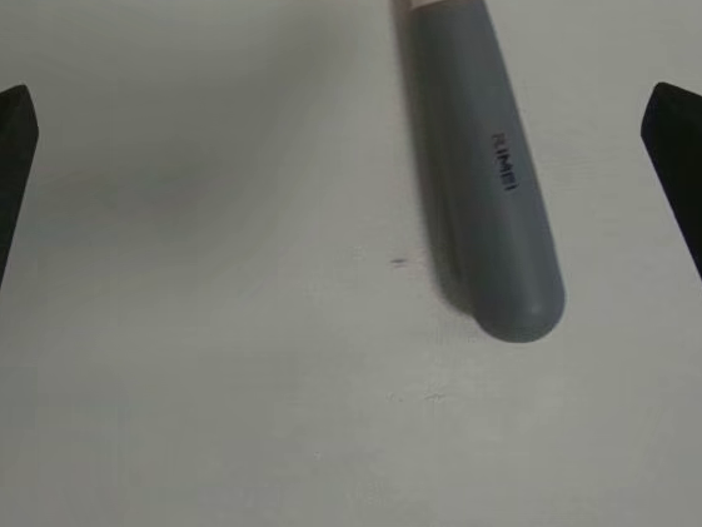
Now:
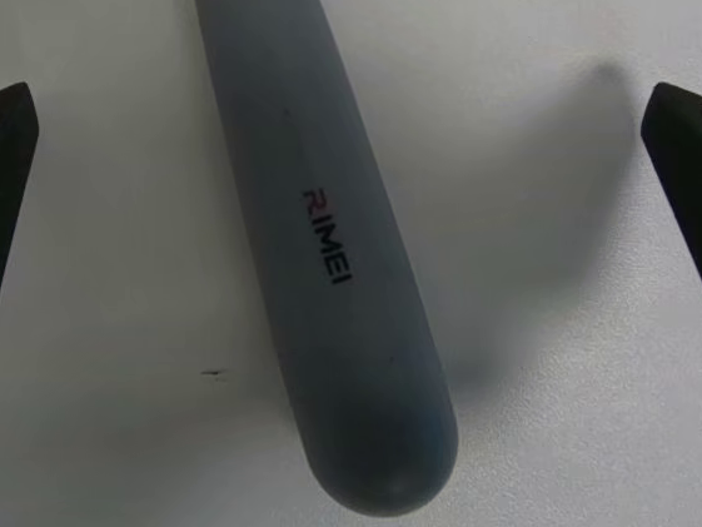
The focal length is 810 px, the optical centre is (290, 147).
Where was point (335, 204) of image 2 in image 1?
[508, 146]
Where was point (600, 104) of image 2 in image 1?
[640, 104]
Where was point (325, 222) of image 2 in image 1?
[502, 156]
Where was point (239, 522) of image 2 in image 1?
[409, 360]
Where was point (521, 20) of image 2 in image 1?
[597, 48]
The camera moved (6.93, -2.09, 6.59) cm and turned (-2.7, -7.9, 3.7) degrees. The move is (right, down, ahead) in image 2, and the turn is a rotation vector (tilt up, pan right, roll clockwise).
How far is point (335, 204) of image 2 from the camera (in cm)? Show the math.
Match in image 1: (508, 146)
Lens distortion: small
With the camera's turn undone = (508, 146) rotated by (2.7, 7.9, -3.7) degrees = (632, 88)
Disparity in x = 632 - 335 = 297 px
Pixels from centre = 632 - 290 = 342 px
Depth = (focal length * move right - pixels from centre * move ahead) / disparity = (810 * 6.93 - 342 * 6.59) / 297 = (5613.3 - 2253.78) / 297 = 3359.52 / 297 = 11.3 cm
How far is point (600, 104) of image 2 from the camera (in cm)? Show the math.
Match in image 1: (640, 104)
Lens distortion: small
With the camera's turn undone = (640, 104) rotated by (2.7, 7.9, -3.7) degrees = (779, 33)
Disparity in x = 779 - 600 = 179 px
Pixels from centre = 779 - 290 = 489 px
Depth = (focal length * move right - pixels from centre * move ahead) / disparity = (810 * 6.93 - 489 * 6.59) / 179 = (5613.3 - 3222.51) / 179 = 2390.79 / 179 = 13.4 cm
